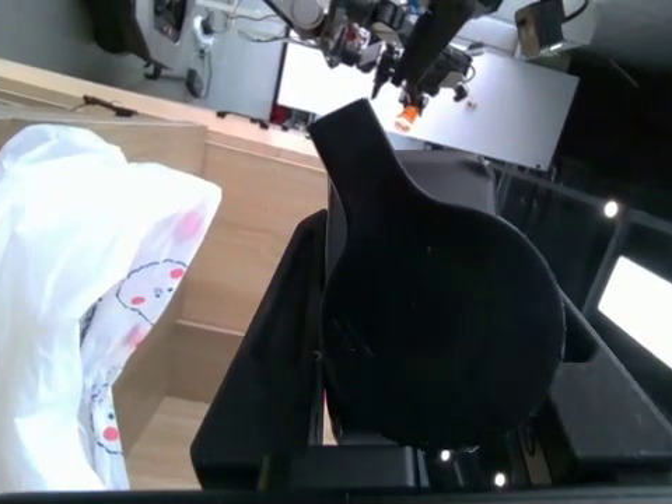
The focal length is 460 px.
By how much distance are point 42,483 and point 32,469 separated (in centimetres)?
1.5

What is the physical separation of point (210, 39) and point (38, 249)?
8.597ft

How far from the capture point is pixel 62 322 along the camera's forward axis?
22.9cm

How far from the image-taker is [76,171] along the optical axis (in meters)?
0.27

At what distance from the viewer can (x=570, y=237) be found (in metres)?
4.21

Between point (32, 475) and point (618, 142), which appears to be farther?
point (618, 142)

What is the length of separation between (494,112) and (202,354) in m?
3.98

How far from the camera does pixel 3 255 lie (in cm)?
23.9

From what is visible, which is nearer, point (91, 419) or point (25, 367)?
point (25, 367)

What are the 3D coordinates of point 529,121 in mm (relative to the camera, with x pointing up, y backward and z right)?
(1218, -4133, 1807)

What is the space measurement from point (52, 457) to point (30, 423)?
39mm

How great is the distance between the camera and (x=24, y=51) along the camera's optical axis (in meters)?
1.37

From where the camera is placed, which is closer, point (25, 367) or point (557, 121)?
point (25, 367)

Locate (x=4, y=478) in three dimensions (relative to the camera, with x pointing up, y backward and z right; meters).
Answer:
(-0.128, -0.267, -0.187)

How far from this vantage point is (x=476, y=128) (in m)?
4.12

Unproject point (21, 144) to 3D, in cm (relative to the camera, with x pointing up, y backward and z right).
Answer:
(6.6, -28.8, -19.2)

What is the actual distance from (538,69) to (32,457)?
15.055 feet

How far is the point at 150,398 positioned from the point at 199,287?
0.19 metres

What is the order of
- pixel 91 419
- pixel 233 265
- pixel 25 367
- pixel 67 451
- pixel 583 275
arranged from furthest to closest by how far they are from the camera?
pixel 583 275, pixel 233 265, pixel 91 419, pixel 67 451, pixel 25 367

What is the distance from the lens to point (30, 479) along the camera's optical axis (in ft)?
0.87

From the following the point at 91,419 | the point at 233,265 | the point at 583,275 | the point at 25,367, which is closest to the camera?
the point at 25,367

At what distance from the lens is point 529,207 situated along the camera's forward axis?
4.83 meters

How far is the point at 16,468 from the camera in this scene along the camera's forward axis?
26.1 centimetres
